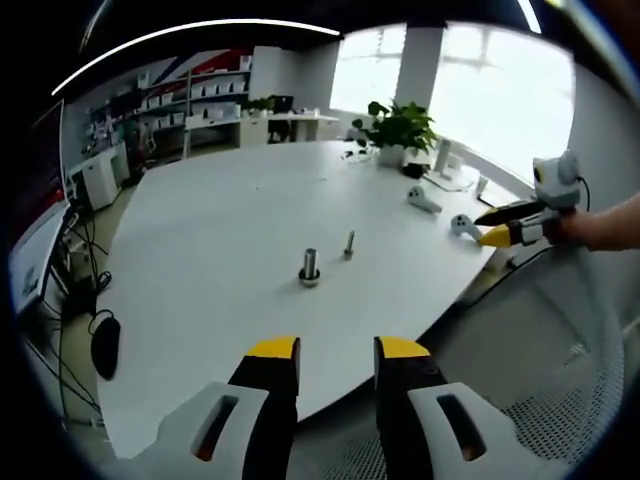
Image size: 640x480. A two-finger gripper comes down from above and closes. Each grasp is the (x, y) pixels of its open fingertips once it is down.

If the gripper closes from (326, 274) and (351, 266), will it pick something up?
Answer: No

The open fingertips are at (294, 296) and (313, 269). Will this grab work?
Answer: No

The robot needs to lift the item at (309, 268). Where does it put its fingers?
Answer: [[292, 270], [326, 262]]

